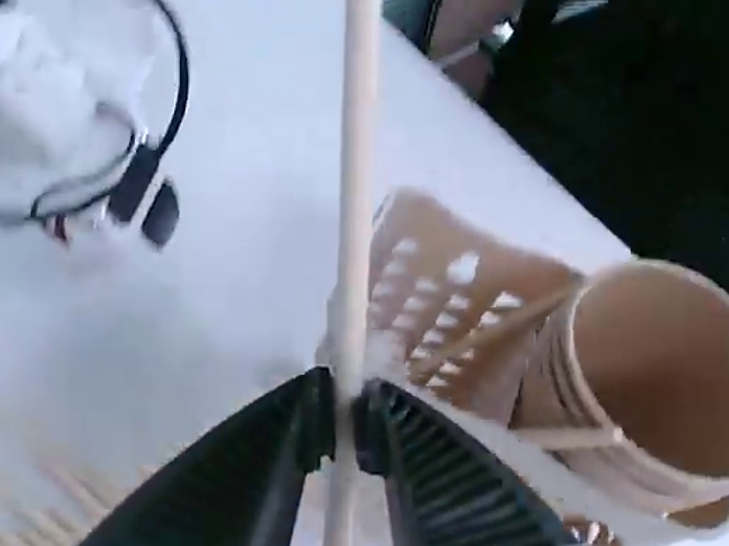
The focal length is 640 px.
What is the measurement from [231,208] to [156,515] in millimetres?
322

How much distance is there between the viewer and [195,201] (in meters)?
0.390

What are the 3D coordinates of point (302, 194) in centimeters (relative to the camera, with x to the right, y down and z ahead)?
(-4.1, -5.2, 41.8)

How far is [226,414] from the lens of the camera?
32.9 centimetres

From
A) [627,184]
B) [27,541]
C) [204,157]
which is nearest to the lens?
[27,541]

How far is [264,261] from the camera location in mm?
383

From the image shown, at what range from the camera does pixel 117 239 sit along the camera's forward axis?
36.1 centimetres

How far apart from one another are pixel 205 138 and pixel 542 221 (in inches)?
9.67

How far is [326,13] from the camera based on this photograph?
51.9 cm

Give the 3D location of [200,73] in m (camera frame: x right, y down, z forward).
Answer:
(-0.115, -0.139, 0.444)

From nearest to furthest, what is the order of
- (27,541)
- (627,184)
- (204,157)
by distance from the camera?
(27,541), (204,157), (627,184)

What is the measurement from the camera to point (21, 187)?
14.13 inches

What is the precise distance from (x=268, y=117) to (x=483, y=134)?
16.9 centimetres

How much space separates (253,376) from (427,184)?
0.635 feet

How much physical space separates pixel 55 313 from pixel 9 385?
0.139 ft

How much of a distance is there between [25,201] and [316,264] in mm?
168

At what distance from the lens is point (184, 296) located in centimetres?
35.5

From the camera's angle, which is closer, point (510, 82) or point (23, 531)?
point (23, 531)

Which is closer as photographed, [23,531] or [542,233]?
[23,531]

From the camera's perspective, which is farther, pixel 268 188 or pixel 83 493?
pixel 268 188

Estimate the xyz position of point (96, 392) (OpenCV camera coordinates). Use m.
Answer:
(-0.133, 0.059, 0.315)

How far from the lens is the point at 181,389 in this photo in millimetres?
328

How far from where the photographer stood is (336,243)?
0.406m
